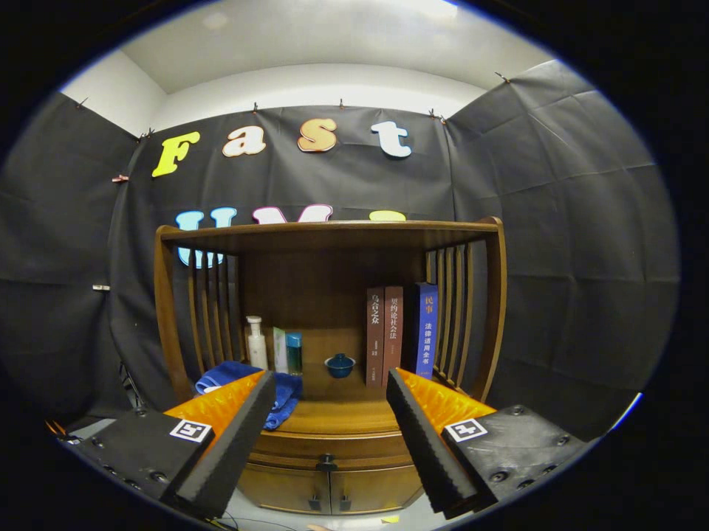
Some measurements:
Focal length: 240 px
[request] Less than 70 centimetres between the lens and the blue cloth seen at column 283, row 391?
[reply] Yes
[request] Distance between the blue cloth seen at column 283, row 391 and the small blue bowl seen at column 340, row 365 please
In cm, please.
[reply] 18.7 centimetres
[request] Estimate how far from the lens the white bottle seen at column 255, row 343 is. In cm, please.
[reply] 52.4 centimetres
